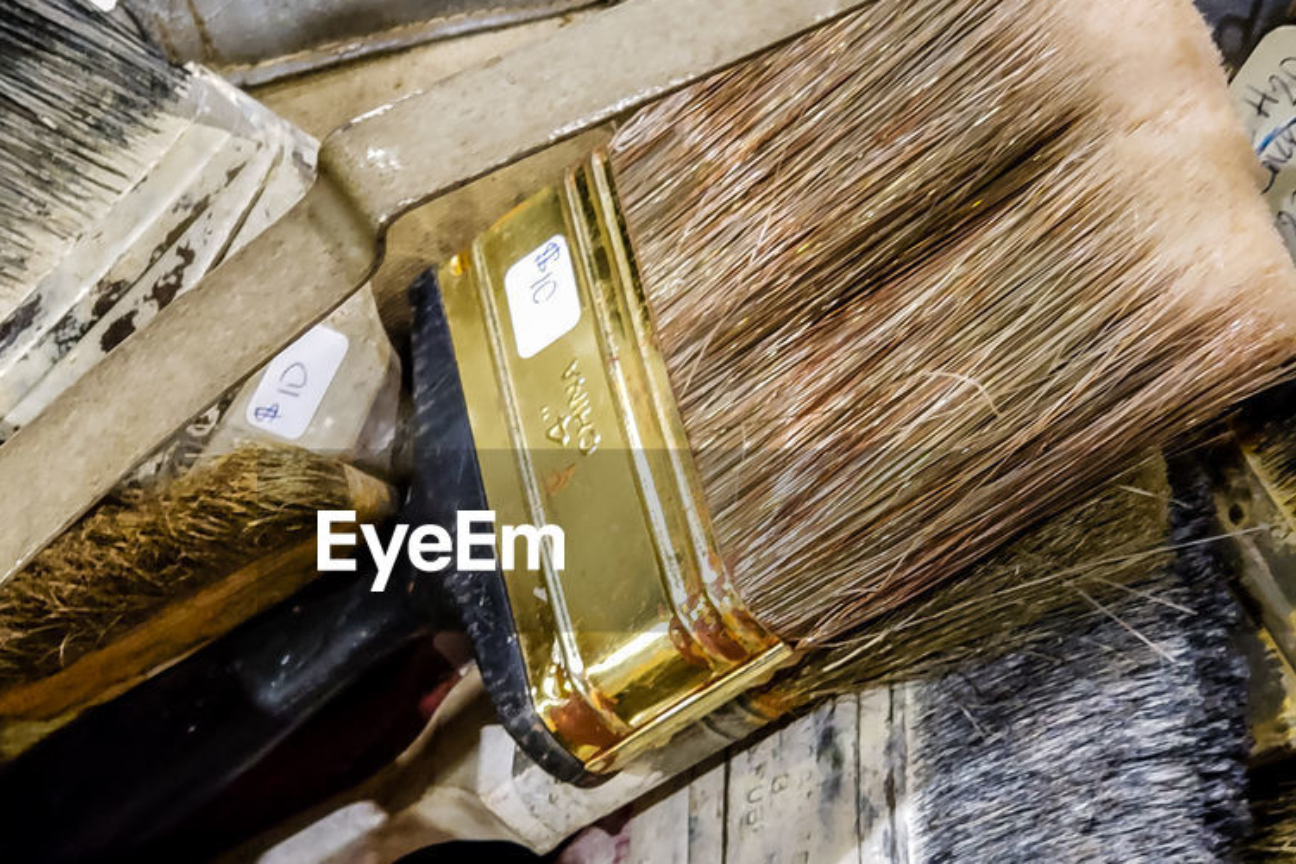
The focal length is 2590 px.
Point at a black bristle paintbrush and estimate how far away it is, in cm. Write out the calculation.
Pixel: (832, 383)
Opposite edges: (26, 857), (1219, 85)
Size in pixels = sqrt((1219 - 26)^2 + (857 - 85)^2) = 1421 px
Real size ≈ 24.9 cm
Distance = focal length * real size / size in pixels = 2590 * 24.9 / 1421 = 45.4 cm
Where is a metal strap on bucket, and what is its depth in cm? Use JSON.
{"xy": [416, 175], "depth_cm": 36.7}
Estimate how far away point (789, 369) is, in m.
0.451
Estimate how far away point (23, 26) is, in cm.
48.7
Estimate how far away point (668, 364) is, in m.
0.460
